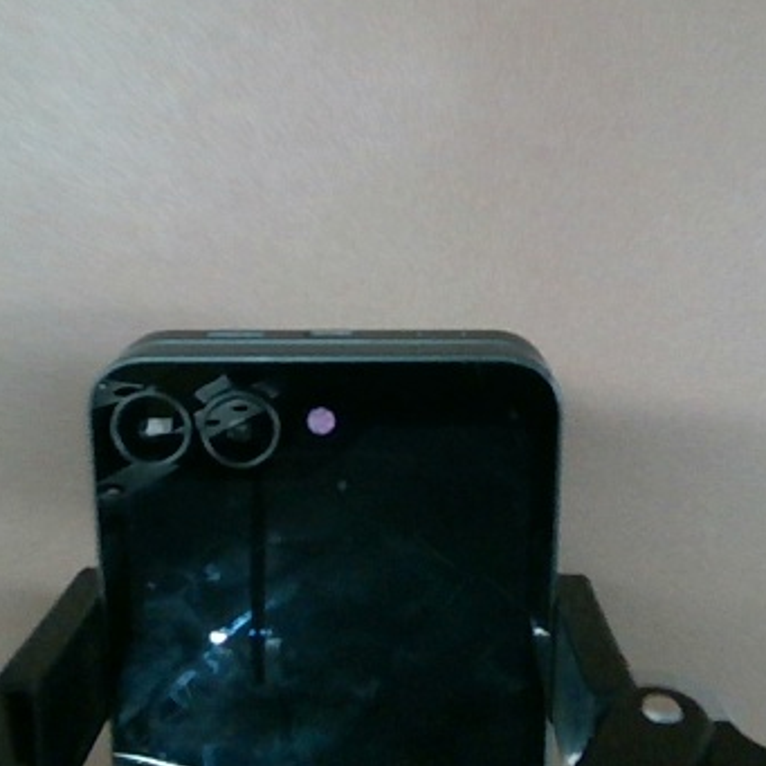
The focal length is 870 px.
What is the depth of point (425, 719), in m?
0.134
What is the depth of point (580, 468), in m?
0.209
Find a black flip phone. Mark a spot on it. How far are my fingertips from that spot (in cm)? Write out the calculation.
Where the fingertips would meet: at (334, 606), depth ≈ 16.4 cm
Black flip phone: at (329, 502), depth ≈ 12.9 cm
Forward = object depth - fingertip depth = 12.9 - 16.4 = -3.5 cm
Right of the fingertips ≈ 0.1 cm
Down from the fingertips ≈ -2.9 cm
Straight-line distance = √(forward² + right² + down²) = √((-3.5)² + 0.1² + (-2.9)²) = 4.5 cm
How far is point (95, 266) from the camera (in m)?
0.193
